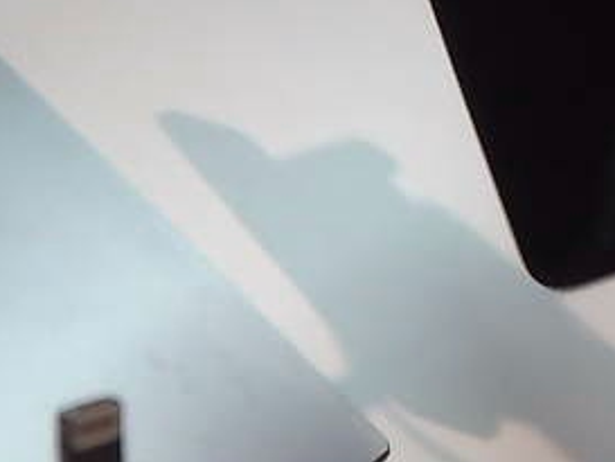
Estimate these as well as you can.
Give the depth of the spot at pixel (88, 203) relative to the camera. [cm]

35.2

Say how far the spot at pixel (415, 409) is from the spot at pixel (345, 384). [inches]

1.1

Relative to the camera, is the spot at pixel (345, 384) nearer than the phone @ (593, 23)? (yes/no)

No.

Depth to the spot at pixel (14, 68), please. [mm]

420

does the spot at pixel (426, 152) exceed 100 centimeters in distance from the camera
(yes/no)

No.

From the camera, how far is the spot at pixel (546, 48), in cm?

30.6

